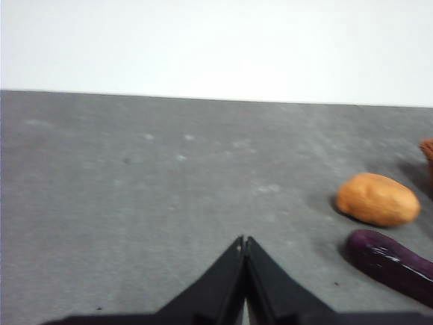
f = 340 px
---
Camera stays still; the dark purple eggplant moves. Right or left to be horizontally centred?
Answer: Left.
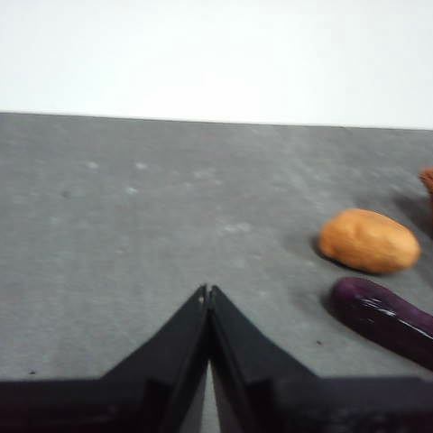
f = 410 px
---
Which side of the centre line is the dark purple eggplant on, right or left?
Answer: Right.
